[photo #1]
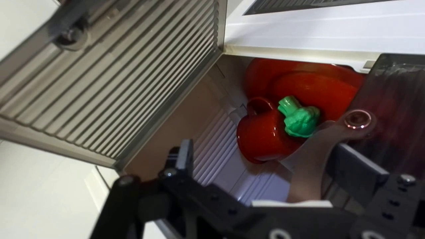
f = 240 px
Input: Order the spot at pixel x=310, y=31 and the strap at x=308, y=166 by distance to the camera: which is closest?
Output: The strap at x=308, y=166.
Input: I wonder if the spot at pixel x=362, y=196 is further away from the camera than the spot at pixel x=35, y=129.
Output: No.
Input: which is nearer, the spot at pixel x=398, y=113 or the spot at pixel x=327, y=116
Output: The spot at pixel x=398, y=113.
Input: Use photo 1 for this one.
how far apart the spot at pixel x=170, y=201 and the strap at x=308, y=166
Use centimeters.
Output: 8.3 centimetres.
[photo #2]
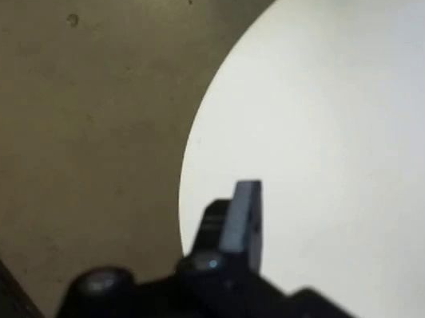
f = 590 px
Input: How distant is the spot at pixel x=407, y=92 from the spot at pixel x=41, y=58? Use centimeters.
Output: 131.3 centimetres.
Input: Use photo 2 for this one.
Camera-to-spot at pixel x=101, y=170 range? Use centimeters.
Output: 168.5 centimetres.
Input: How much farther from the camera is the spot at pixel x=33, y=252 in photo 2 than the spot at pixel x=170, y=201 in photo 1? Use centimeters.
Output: 175.7 centimetres.
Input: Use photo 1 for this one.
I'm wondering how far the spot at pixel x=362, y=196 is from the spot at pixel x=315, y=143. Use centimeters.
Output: 3.7 centimetres.
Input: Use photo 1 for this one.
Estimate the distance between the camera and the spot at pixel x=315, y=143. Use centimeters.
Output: 15.1 centimetres.
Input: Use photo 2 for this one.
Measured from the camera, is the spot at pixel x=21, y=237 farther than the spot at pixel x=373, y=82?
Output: Yes.
